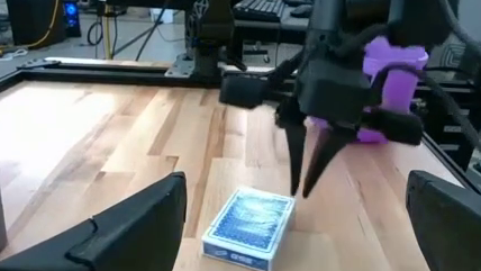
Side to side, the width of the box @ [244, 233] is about 6.6 centimeters.
